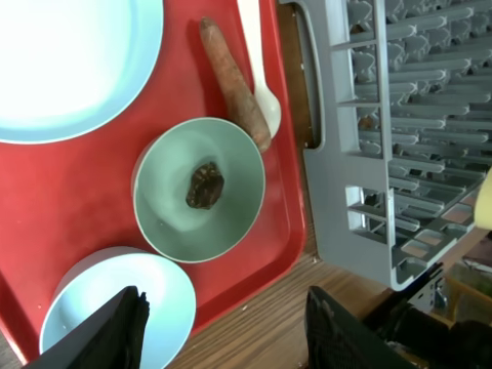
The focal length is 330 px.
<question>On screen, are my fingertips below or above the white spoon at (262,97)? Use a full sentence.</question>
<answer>In the image, the fingertips are below the white spoon at (262,97).</answer>
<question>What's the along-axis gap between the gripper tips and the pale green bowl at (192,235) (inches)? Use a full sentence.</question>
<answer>To be level with the pale green bowl at (192,235), the gripper must still advance 7.5 in.</answer>
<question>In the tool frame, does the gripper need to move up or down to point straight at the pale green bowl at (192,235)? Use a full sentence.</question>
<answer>To aim directly at the pale green bowl at (192,235), the end effector must shift, in its own frame, down.</answer>
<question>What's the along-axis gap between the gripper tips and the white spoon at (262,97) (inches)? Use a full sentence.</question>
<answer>To be level with the white spoon at (262,97), the gripper must still advance 10.2 in.</answer>
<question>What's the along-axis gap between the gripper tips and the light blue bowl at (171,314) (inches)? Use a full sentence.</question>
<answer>To be level with the light blue bowl at (171,314), the gripper must still advance 5.7 in.</answer>
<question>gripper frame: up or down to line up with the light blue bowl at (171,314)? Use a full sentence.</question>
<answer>For pointing at the light blue bowl at (171,314), the required vertical shift in the end effector's frame is down.</answer>
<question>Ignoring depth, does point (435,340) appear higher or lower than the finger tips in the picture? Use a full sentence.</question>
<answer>Point (435,340) is lower in the picture.</answer>
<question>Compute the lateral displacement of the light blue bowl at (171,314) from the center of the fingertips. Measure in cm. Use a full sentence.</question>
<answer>The side-to-side move that centers the gripper on the light blue bowl at (171,314) is 4.8 cm left.</answer>
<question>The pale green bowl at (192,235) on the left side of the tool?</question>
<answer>Yes.</answer>
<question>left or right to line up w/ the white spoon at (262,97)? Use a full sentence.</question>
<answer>With respect to the fingers, the white spoon at (262,97) is located on the right.</answer>
